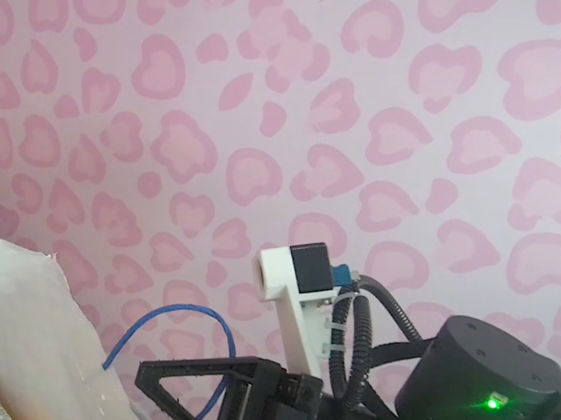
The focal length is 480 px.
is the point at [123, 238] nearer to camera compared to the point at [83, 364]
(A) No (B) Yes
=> A
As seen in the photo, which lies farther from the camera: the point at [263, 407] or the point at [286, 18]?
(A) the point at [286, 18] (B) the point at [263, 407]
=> A
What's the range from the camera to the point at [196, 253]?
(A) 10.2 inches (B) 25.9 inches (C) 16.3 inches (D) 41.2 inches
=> B
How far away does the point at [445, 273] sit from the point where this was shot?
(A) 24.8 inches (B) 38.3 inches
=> A
